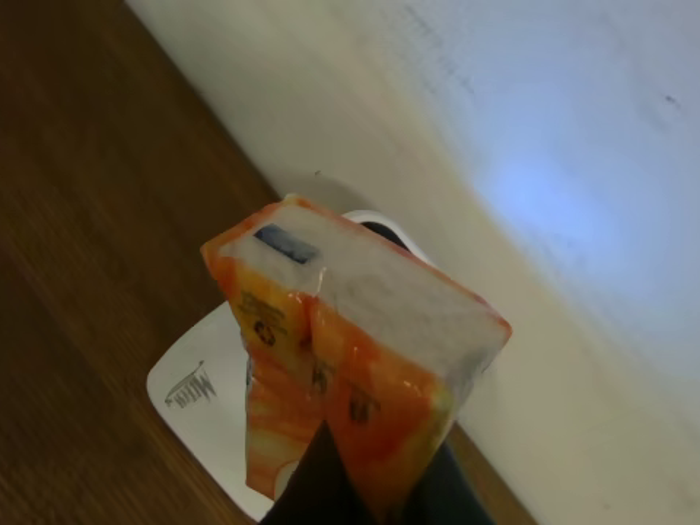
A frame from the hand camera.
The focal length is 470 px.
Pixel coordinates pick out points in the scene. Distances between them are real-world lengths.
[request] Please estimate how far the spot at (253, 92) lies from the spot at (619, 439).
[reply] 29.6 cm
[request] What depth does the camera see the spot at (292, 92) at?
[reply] 28.4 cm
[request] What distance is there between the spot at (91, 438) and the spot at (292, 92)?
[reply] 20.7 cm
